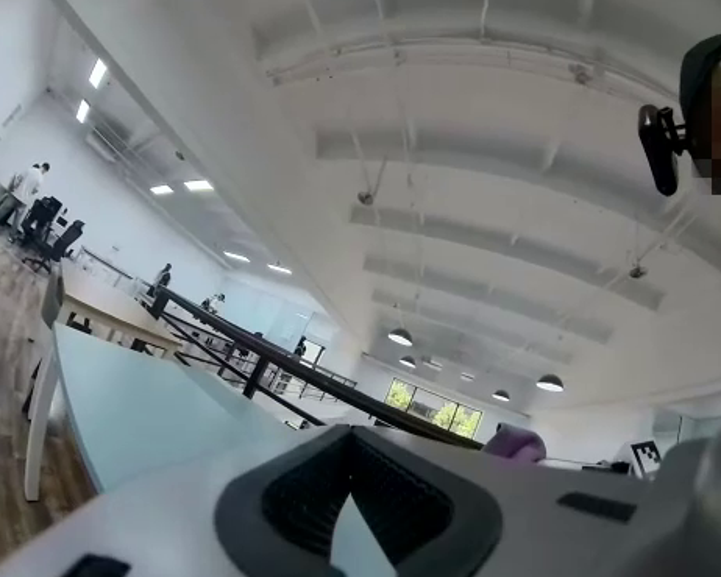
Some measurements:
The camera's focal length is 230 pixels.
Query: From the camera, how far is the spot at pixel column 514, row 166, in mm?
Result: 2361
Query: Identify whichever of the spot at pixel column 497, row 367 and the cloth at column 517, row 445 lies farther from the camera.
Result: spot at pixel column 497, row 367
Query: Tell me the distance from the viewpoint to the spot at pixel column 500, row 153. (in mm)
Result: 2373
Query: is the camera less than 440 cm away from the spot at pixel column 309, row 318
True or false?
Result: false
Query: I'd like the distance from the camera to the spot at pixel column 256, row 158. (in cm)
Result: 248.3
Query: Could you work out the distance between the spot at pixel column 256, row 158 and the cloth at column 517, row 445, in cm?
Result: 318.2
